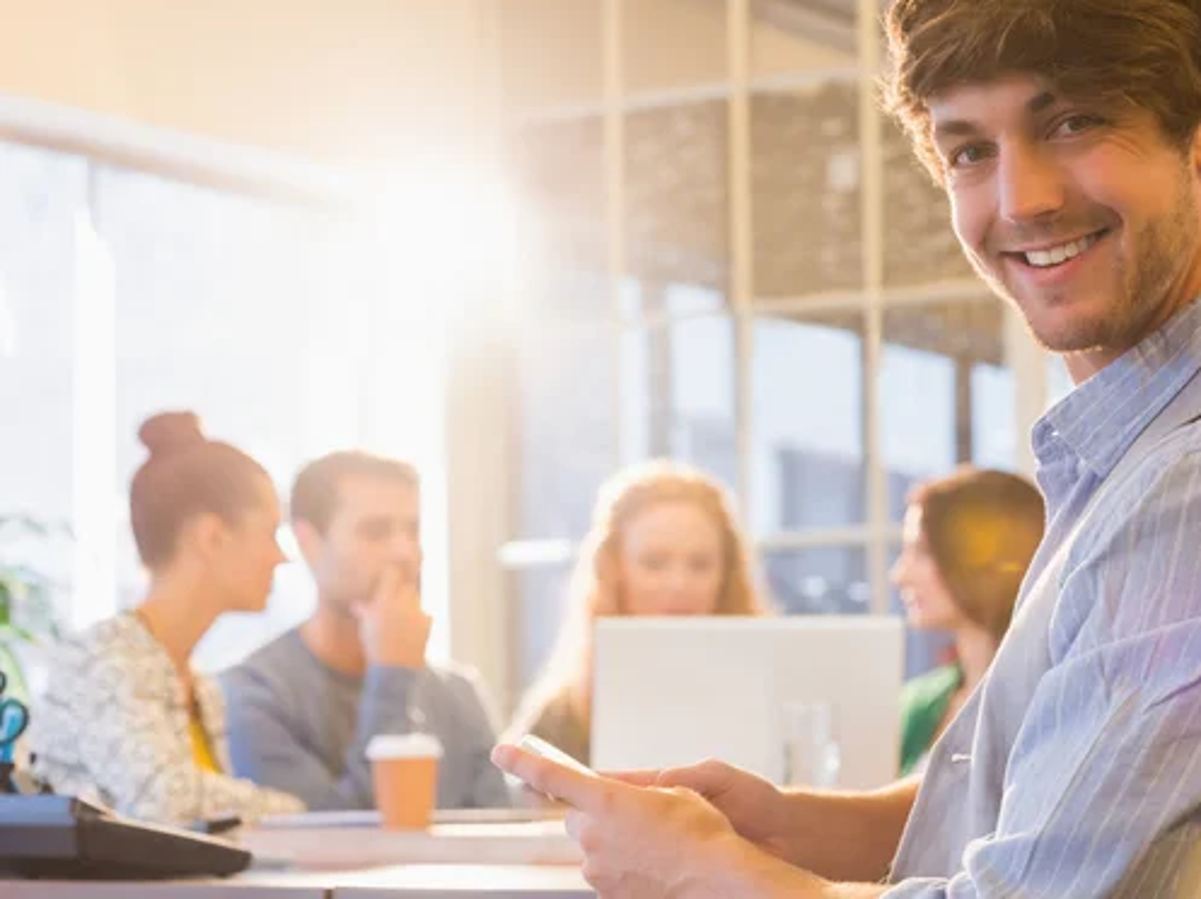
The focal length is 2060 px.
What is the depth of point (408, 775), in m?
2.509
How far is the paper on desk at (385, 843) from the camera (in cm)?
202.7
